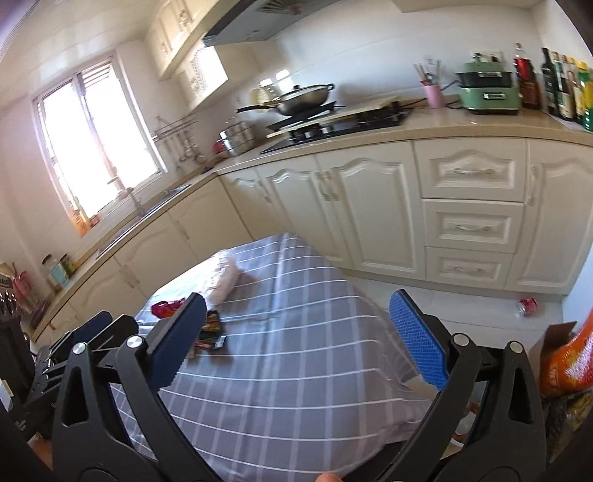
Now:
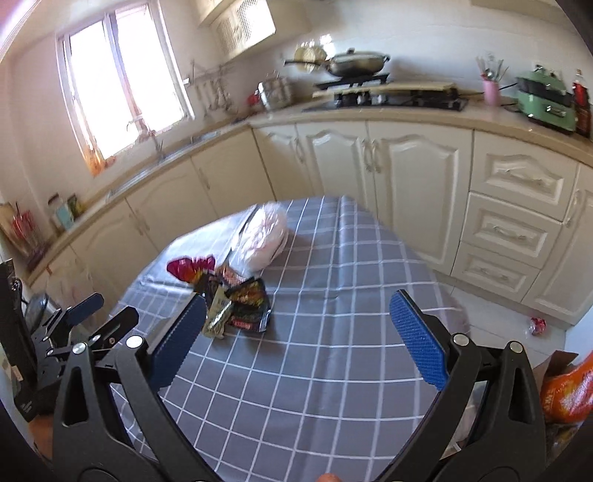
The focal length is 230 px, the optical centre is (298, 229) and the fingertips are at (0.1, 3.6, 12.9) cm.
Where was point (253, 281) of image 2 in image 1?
[211, 313]
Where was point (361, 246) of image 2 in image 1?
[293, 275]
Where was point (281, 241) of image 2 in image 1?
[232, 280]
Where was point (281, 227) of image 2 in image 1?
[232, 268]
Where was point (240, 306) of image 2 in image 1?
[203, 333]
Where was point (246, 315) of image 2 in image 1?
[206, 339]
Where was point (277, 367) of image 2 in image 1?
[229, 374]
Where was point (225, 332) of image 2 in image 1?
[195, 353]
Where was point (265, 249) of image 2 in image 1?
[220, 287]
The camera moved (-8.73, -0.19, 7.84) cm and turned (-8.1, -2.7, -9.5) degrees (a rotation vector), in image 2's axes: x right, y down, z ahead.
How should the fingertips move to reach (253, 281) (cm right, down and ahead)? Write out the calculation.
In image 1: (211, 313)
Lens distortion: too large to triangulate
Depth ≈ 29.2 cm
Right of the camera ≈ -5.9 cm
Down from the camera ≈ 6.9 cm
Offset = (right, down, depth) - fingertips = (-5.9, 6.9, 29.2) - (0.1, 3.6, 12.9) = (-6.0, 3.3, 16.3) cm
If I closed now, would that point be between the fingertips? no
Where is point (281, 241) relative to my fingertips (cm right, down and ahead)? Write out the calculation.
In image 1: (232, 280)
Lens distortion: too large to triangulate
Depth ≈ 34.2 cm
Right of the camera = (x - centre x) * depth / focal length = (281 - 298) * 34.2 / 230 = -2.5 cm
Down from the camera = (y - centre y) * depth / focal length = (241 - 229) * 34.2 / 230 = 1.8 cm
Offset = (right, down, depth) - fingertips = (-2.5, 1.8, 34.2) - (0.1, 3.6, 12.9) = (-2.6, -1.8, 21.3) cm
If I closed now, would that point be between the fingertips? no
